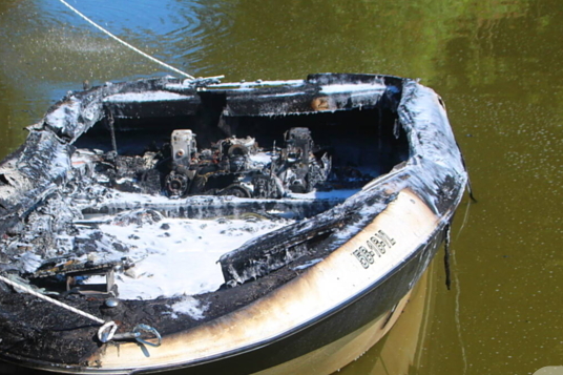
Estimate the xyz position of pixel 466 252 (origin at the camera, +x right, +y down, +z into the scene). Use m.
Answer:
(1.09, 0.38, 6.67)

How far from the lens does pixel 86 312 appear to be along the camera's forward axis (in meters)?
4.45

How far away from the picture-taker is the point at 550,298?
618 cm

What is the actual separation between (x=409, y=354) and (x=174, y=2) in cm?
639

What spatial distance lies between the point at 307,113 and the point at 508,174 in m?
1.57

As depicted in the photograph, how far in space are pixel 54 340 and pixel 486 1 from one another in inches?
314

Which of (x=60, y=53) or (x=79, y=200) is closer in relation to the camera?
(x=79, y=200)

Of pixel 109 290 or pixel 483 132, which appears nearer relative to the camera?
pixel 109 290

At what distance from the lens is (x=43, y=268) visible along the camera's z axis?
527 cm

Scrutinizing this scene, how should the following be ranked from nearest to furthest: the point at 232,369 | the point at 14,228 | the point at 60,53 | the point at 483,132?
the point at 232,369 < the point at 14,228 < the point at 483,132 < the point at 60,53

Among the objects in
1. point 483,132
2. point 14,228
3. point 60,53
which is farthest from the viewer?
point 60,53

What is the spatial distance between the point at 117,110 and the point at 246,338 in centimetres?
269

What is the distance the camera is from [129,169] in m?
6.65

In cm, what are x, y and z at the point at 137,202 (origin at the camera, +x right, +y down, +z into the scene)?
(-80, 8, 625)

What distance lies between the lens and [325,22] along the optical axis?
10683 millimetres

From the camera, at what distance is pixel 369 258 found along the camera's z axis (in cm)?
499

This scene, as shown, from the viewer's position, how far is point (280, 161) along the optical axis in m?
6.61

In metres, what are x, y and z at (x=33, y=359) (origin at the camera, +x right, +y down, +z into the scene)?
(-0.94, 0.66, 4.25)

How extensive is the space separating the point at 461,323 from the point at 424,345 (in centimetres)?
27

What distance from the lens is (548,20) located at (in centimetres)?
1065

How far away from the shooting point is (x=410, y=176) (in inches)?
220

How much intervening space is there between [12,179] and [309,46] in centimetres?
478

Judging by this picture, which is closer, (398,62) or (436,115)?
(436,115)
